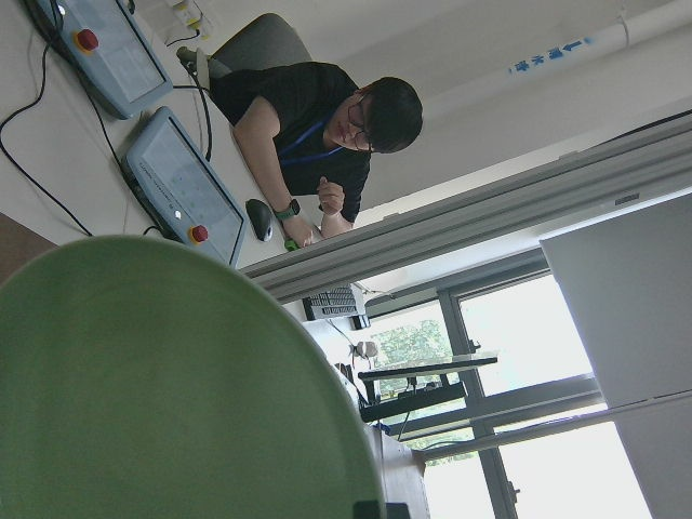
> Let me check the distance from the point at (648, 468) to the point at (178, 284). Use millimetres. Roughly is fine.
2811
> Estimate the distance that separates the point at (51, 36) and the point at (250, 317). Use millimetres. Roughly is fine.
754
> Find the depth of the point at (51, 36). Use millimetres. Roughly is fine.
742
> How far from the camera would you say the point at (177, 78) is in millimetres? Roughly is fine.
1085
> Tell which is farther away: the point at (95, 128) or the point at (211, 420).
point at (95, 128)
